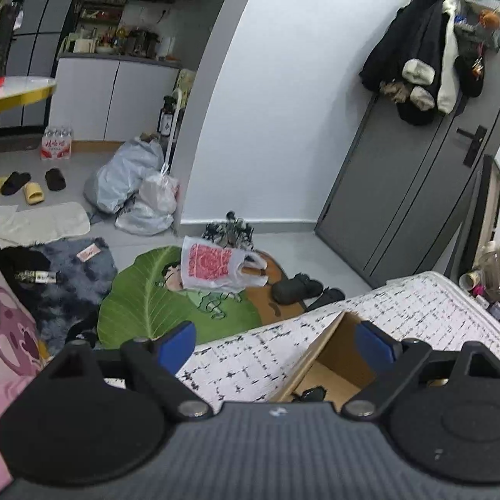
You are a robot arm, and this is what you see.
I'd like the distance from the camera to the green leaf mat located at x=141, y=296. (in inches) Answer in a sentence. The green leaf mat located at x=141, y=296 has a depth from the camera of 36.2 in.
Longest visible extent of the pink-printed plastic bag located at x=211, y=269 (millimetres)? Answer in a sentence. A ruler laid along the pink-printed plastic bag located at x=211, y=269 would read about 362 mm.
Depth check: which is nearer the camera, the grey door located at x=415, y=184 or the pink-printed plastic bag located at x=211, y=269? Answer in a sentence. Comparing the grey door located at x=415, y=184 with the pink-printed plastic bag located at x=211, y=269, the nearer to the camera is the pink-printed plastic bag.
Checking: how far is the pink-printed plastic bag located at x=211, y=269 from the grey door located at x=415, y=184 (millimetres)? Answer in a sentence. The distance from the pink-printed plastic bag located at x=211, y=269 to the grey door located at x=415, y=184 is 1065 mm.
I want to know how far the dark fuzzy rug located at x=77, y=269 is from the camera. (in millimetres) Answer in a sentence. The dark fuzzy rug located at x=77, y=269 is at a depth of 881 mm.
